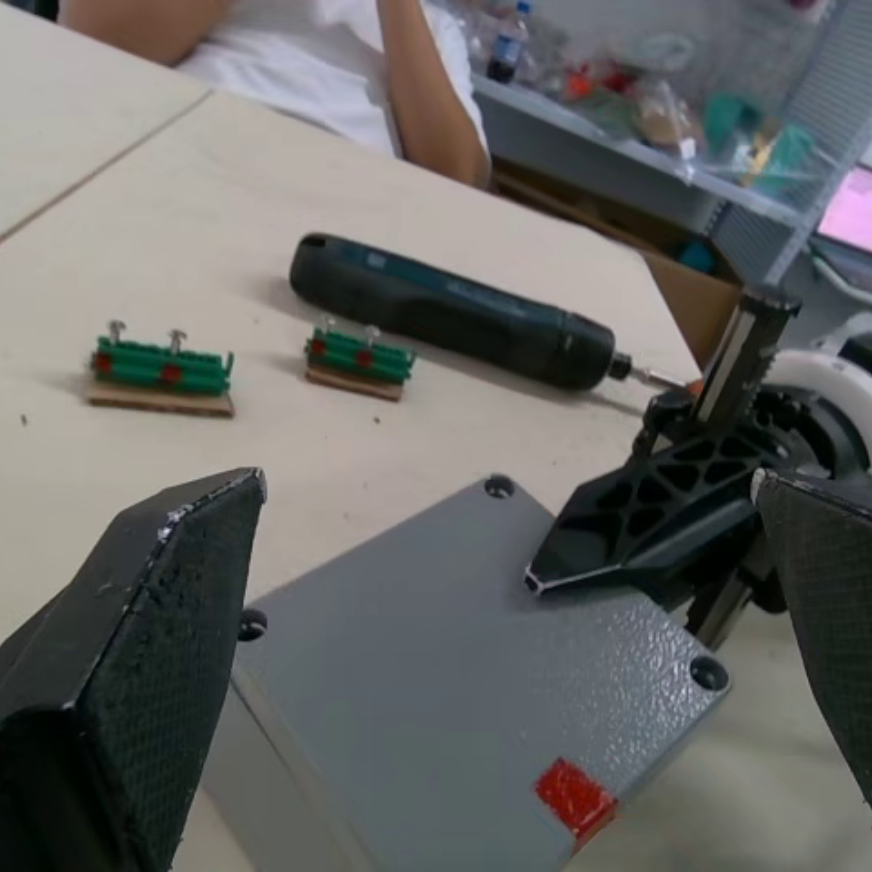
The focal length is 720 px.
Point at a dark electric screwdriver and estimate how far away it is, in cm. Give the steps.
Position in the image: (362, 282)
Edge pixels: (477, 359), (499, 292)
Size in the image = sqrt((499 - 477)^2 + (359 - 292)^2) = 71 px
Real size: about 3.6 cm
Distance = focal length * real size / size in the image = 720 * 3.6 / 71 = 36.5 cm
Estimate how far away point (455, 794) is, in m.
0.122
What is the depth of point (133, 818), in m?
0.064
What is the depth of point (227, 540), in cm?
8.7
